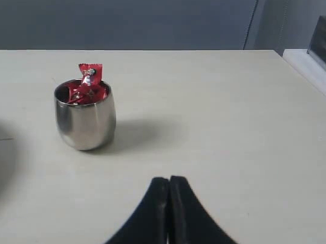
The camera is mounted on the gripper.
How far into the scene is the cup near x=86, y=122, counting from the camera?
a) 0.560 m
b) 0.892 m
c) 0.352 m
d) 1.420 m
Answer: c)
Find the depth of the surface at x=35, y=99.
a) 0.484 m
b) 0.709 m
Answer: a)
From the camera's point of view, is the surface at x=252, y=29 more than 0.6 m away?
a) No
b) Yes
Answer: b)
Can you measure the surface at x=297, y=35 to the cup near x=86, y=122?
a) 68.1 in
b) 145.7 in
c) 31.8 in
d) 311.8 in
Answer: c)
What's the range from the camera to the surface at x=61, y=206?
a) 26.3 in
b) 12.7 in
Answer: b)
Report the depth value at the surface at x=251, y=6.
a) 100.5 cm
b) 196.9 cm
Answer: a)
